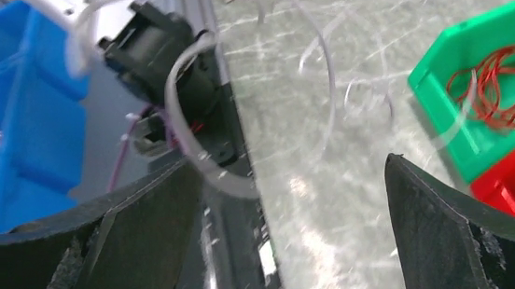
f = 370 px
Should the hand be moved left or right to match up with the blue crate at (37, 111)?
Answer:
left
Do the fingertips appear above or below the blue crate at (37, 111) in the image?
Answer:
below
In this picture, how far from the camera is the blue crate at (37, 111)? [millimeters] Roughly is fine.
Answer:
448
